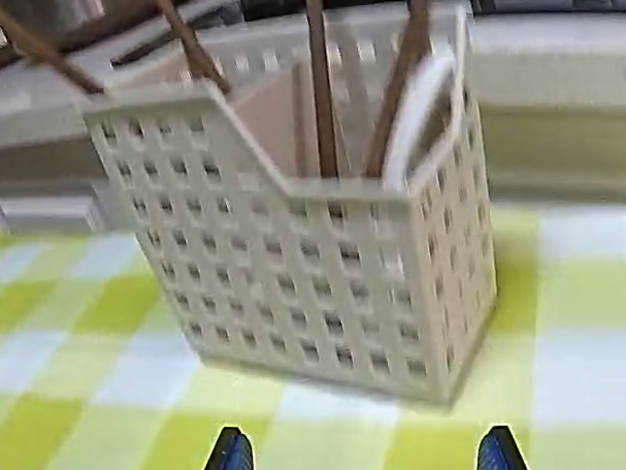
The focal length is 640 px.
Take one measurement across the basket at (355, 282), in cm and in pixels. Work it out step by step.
Real span: about 16.6 cm
Edges: (269, 21), (313, 380)
Span in the image = sqrt((313 - 269)^2 + (380 - 21)^2) = 362 px
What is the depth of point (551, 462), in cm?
23.2
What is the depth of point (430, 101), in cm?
23.6
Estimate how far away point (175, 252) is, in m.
0.276
